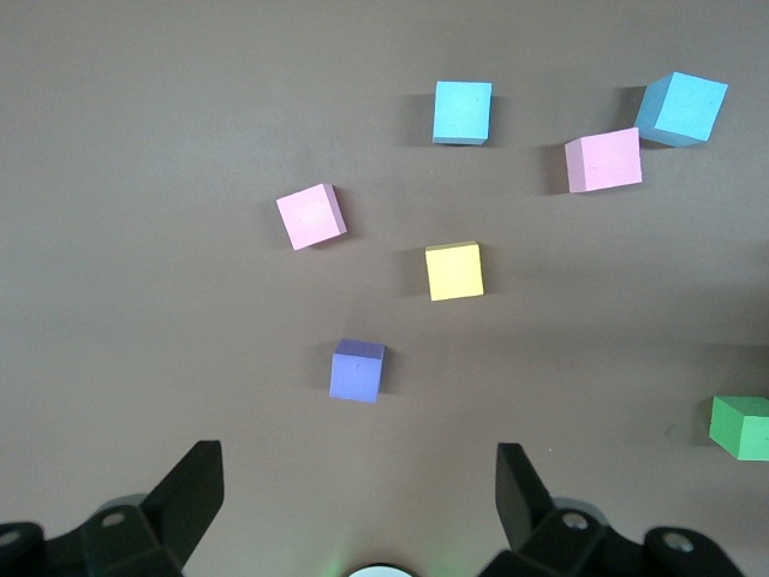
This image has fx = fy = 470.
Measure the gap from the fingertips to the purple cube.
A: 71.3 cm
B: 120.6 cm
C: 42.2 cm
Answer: C
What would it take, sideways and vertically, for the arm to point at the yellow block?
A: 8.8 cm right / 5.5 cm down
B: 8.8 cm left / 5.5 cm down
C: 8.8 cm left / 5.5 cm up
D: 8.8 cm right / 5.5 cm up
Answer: D
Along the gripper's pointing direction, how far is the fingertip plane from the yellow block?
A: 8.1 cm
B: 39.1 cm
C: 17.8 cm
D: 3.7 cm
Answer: B
